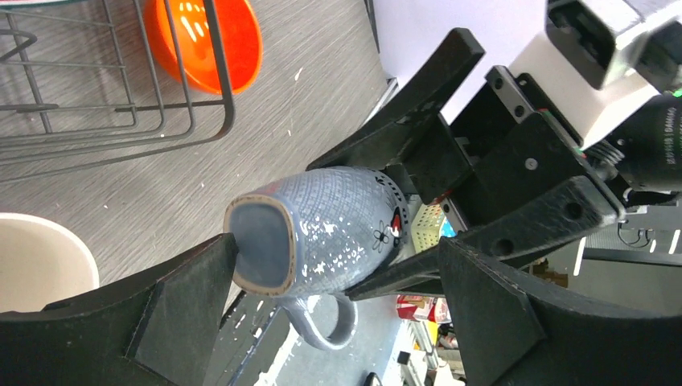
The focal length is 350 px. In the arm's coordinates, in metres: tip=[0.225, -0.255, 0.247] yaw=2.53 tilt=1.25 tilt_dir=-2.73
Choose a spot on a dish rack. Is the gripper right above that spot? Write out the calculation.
Dish rack: at (88, 116)
Going straight down, the gripper lands at: (89, 229)
Offset right in the picture ≈ -0.007 m
Offset up in the picture ≈ 0.089 m
Picture right, in the arm's axes = (cos(yaw), sin(yaw)) = (cos(2.53), sin(2.53)) = (-0.819, 0.574)
Picture up, in the arm's axes = (-sin(yaw), cos(yaw)) = (-0.574, -0.819)
Move = offset right · picture right + offset up · picture up = -0.007 · (-0.819, 0.574) + 0.089 · (-0.574, -0.819) = (-0.045, -0.077) m
New position = tip + move = (0.225, -0.255) + (-0.045, -0.077) = (0.180, -0.332) m
Distance to move = √((-0.045)² + (-0.077)²) = 0.089 m
Lined up (within 0.02 m)? 0.089 ≥ 0.02, so no
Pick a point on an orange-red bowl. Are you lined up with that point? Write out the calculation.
Orange-red bowl: at (240, 30)
Going straight down, the gripper lands at: (89, 229)
Offset right in the picture ≈ 0.101 m
Offset up in the picture ≈ 0.196 m
Picture right, in the arm's axes = (cos(yaw), sin(yaw)) = (cos(2.53), sin(2.53)) = (-0.819, 0.574)
Picture up, in the arm's axes = (-sin(yaw), cos(yaw)) = (-0.574, -0.819)
Move = offset right · picture right + offset up · picture up = 0.101 · (-0.819, 0.574) + 0.196 · (-0.574, -0.819) = (-0.195, -0.103) m
New position = tip + move = (0.225, -0.255) + (-0.195, -0.103) = (0.030, -0.358) m
Distance to move = √((-0.195)² + (-0.103)²) = 0.221 m
Lined up (within 0.02 m)? 0.221 ≥ 0.02, so no
